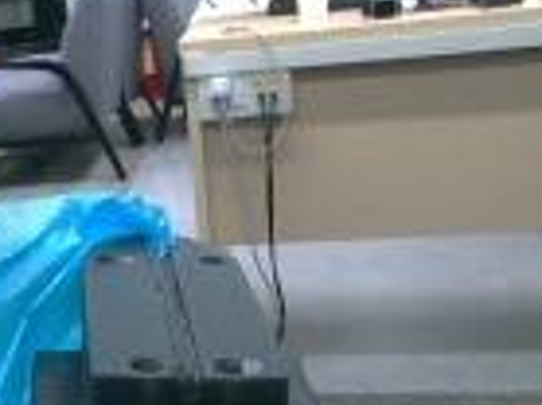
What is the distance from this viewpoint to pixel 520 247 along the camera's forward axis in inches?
100.01

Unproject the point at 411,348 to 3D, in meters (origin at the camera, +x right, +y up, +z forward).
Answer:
(0.305, -0.335, 2.025)

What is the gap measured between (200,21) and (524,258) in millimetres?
1133

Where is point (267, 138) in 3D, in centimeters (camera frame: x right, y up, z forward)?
(-1.6, 11.9, 162.9)

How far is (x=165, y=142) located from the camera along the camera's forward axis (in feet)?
12.938

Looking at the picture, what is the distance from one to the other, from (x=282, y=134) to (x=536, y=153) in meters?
0.455

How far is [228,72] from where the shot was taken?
63.29 inches

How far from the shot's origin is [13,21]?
260.04 inches

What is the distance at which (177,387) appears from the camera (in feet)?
0.264

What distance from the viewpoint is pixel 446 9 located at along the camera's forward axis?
5.489 feet

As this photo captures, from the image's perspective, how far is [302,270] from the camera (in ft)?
8.129

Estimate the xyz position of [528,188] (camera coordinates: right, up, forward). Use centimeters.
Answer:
(45.7, 2.1, 170.9)

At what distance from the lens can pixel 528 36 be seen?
1593 millimetres

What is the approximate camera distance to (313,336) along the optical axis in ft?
6.860
